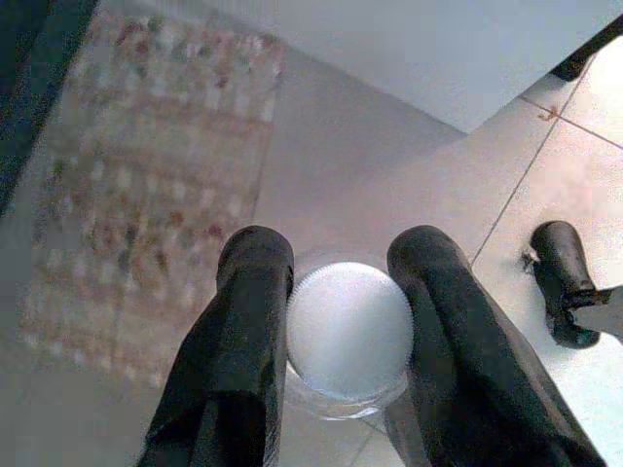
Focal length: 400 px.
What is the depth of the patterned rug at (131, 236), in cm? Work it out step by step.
Physical size: about 61.8 cm
Opposite edges: (103, 367), (178, 23)
Size in pixels = sqrt((178 - 103)^2 + (367 - 23)^2) = 352 px
Distance from the camera = focal length * physical size / size in pixels = 400 * 61.8 / 352 = 70.2 cm
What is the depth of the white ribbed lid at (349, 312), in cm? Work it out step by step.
Physical size: about 2.7 cm
Opposite edges: (349, 262), (349, 399)
Size in pixels = 399 - 262 = 137 px
Distance from the camera = focal length * physical size / size in pixels = 400 * 2.7 / 137 = 7.9 cm
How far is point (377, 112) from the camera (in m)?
0.627
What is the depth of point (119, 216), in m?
0.685
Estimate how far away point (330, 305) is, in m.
0.083
